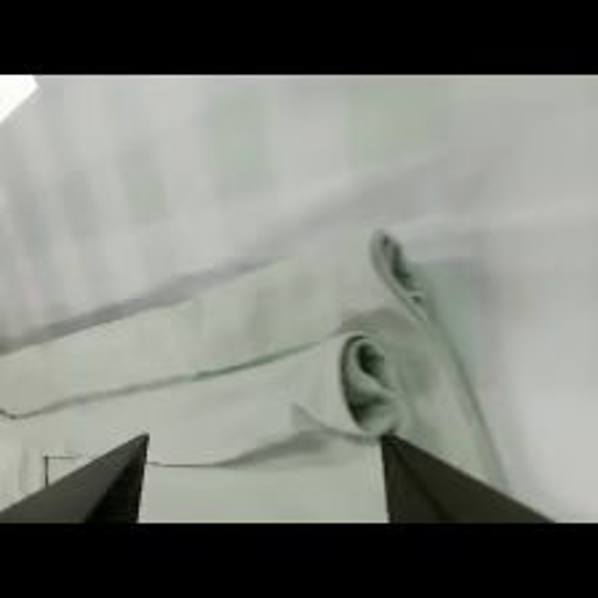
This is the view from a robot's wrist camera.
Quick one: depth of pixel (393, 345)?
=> Approx. 22.5 cm.
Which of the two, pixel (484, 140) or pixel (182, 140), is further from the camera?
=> Pixel (182, 140).
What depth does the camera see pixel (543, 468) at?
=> Approx. 19.7 cm.
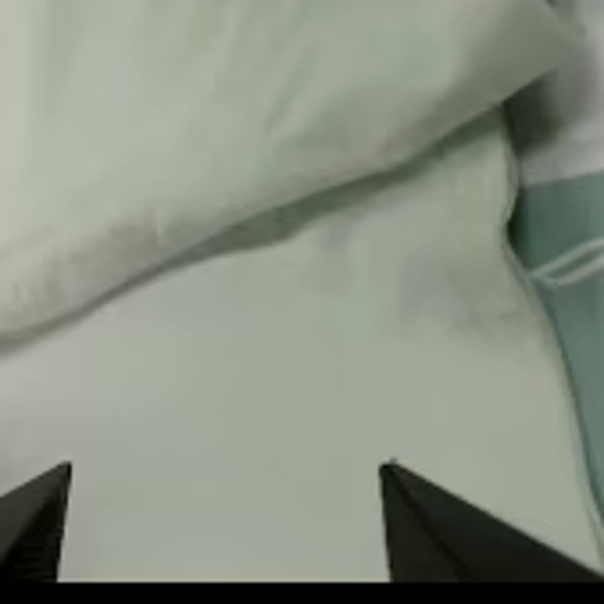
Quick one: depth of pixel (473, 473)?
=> Approx. 23.3 cm.
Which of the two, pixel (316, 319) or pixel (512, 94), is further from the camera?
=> Pixel (316, 319).
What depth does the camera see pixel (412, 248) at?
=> Approx. 22.7 cm.
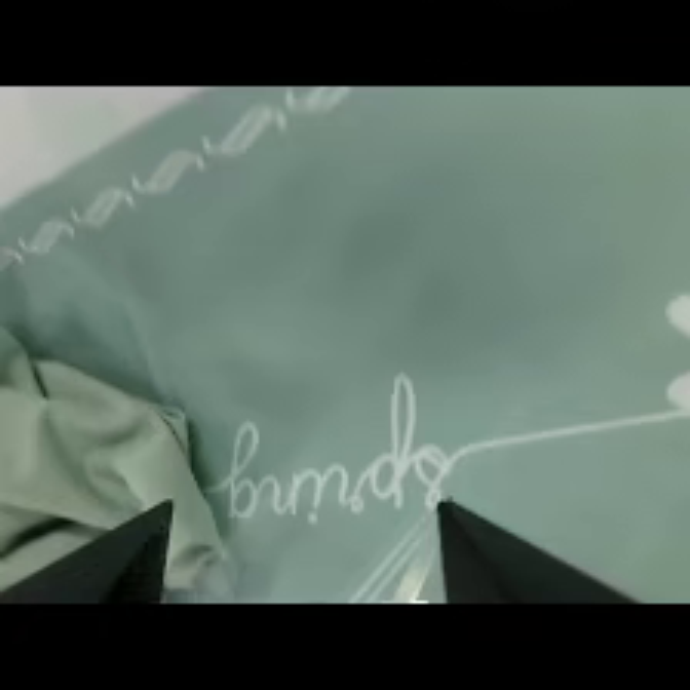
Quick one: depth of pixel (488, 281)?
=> Approx. 20.2 cm.
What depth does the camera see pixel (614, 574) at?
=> Approx. 21.1 cm.
